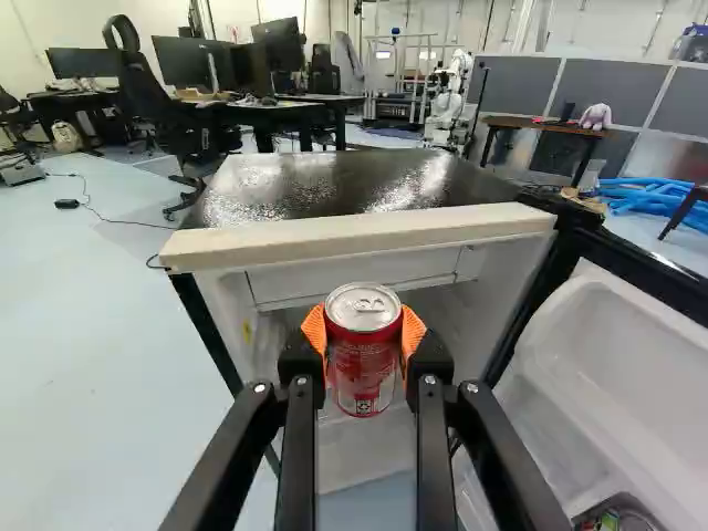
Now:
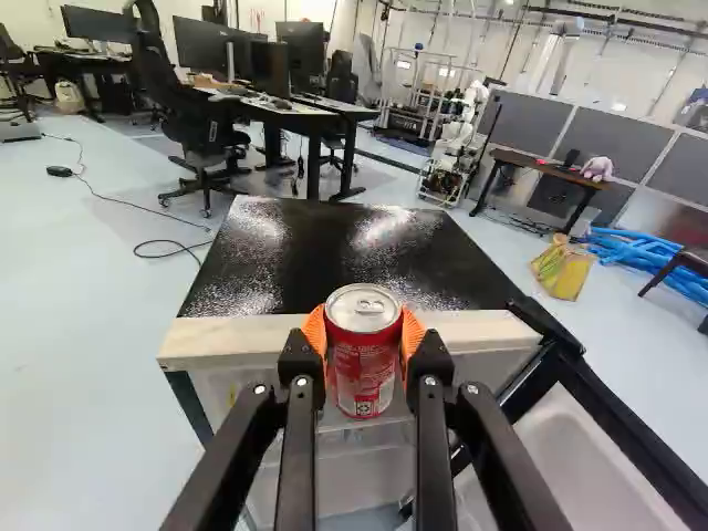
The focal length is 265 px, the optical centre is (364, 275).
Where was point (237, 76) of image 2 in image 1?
[221, 87]
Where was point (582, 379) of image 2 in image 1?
[605, 244]
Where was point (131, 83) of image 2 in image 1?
[122, 113]
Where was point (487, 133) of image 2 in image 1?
[477, 101]
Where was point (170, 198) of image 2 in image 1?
[175, 212]
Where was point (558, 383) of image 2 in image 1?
[581, 259]
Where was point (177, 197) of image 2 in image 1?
[181, 211]
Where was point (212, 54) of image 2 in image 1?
[195, 68]
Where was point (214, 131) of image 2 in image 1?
[205, 138]
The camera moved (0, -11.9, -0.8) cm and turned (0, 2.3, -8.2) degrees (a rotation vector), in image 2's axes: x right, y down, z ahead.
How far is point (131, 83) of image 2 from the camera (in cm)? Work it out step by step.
Match in image 1: (122, 113)
Lens distortion: too large to triangulate
Estimated depth ≈ 384.5 cm
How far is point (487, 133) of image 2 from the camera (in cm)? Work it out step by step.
Match in image 1: (477, 101)
Lens distortion: small
With the camera's turn undone = (477, 101) rotated by (0, -2.3, 8.2) degrees = (488, 121)
Disparity in y = 121 − 133 = -12 px
Pixels from centre = 121 − 275 = -154 px
Depth = (focal length × move down − pixels from centre × move ahead) ÷ disparity = (265 × (-11.9) − (-154) × (-0.8)) ÷ (-12) = (-3153.5 − 123.2) ÷ (-12) = -3276.7 ÷ (-12) = 273.1 cm
